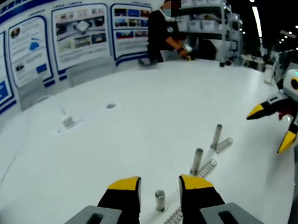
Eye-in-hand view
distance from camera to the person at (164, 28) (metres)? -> Around 1.163 meters.
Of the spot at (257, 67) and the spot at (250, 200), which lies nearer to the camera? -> The spot at (250, 200).
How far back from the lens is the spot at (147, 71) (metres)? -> Around 0.949 meters.
